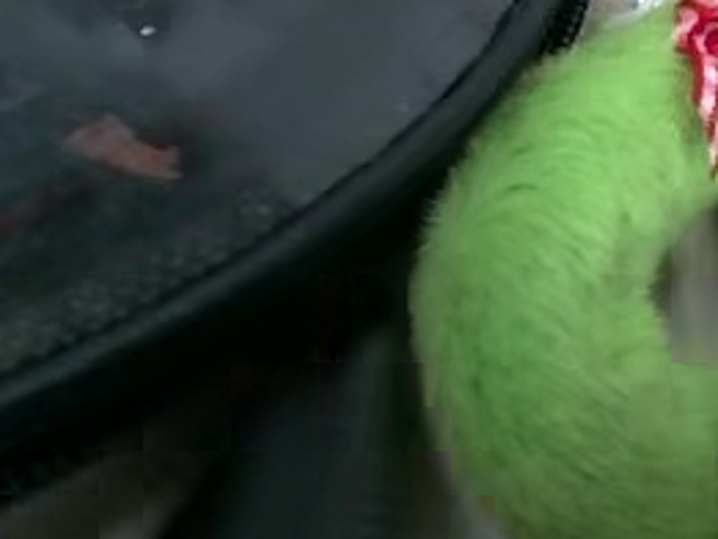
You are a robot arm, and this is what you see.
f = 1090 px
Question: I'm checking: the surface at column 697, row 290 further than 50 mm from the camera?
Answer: yes

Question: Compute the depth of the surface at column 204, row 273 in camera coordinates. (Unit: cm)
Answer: Roughly 8.3 cm.

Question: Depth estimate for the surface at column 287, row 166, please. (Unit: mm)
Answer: 90 mm, roughly.

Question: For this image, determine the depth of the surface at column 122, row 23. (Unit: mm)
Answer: 95 mm, roughly.

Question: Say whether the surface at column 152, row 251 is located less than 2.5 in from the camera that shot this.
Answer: no

